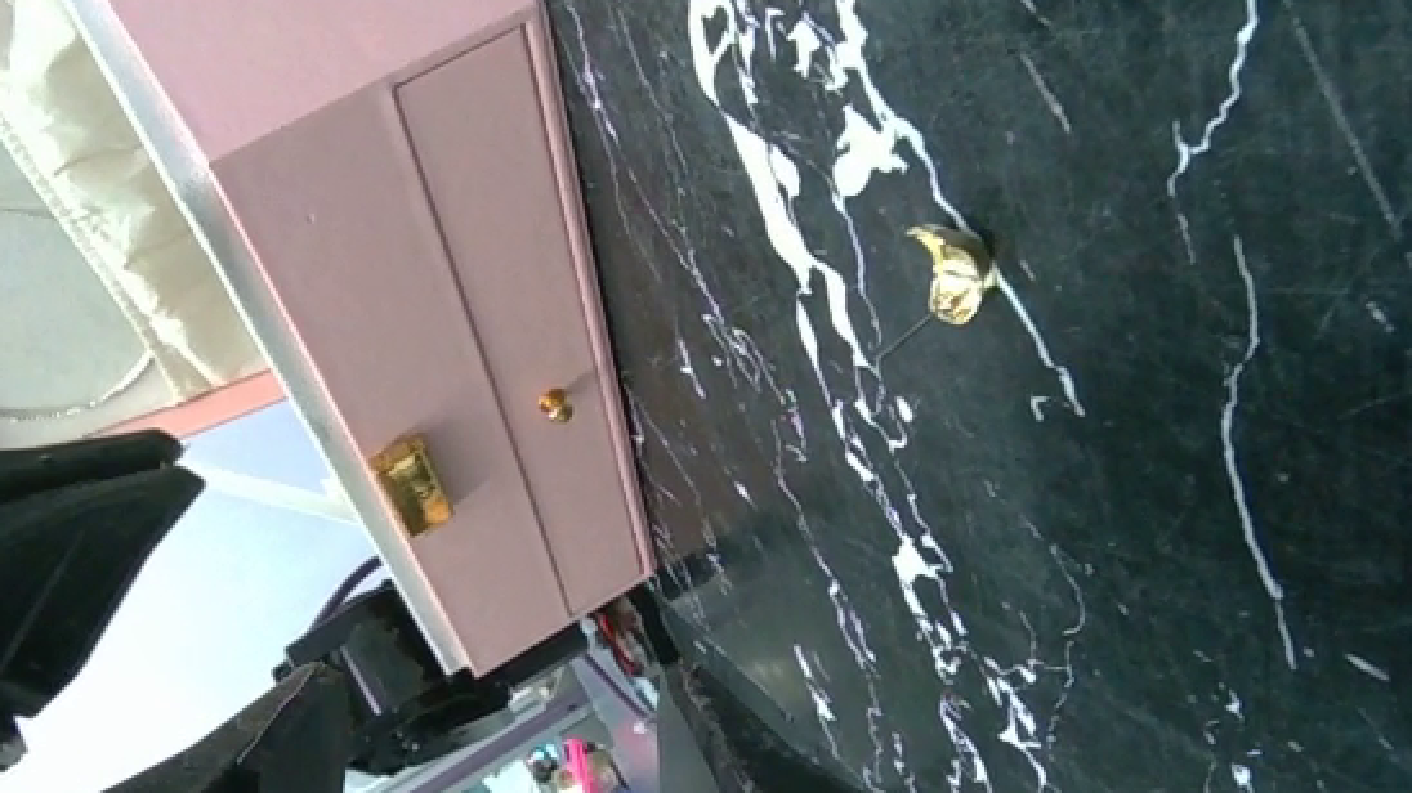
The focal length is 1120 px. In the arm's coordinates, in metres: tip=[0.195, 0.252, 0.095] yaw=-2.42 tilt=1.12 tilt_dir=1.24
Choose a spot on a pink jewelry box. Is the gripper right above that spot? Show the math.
Pink jewelry box: at (76, 181)
Spot straight below the gripper: (997, 404)
Offset right in the image ≈ -0.257 m
Offset up in the image ≈ -0.209 m (as if seen from straight overhead; perspective puts the point's pixel above the landing spot)
Image right, in the arm's axes = (cos(yaw), sin(yaw)) = (cos(-2.42), sin(-2.42)) = (-0.751, -0.661)
Image up, in the arm's axes = (-sin(yaw), cos(yaw)) = (0.661, -0.751)
Move = offset right × image right + offset up × image up = -0.257 × (-0.751, -0.661) + (-0.209) × (0.661, -0.751) = (0.055, 0.327) m
Target = tip + move = (0.195, 0.252) + (0.055, 0.327) = (0.250, 0.579) m
Distance to move = √(0.055² + 0.327²) = 0.332 m
Lined up (within 0.02 m)? 0.332 ≥ 0.02, so no
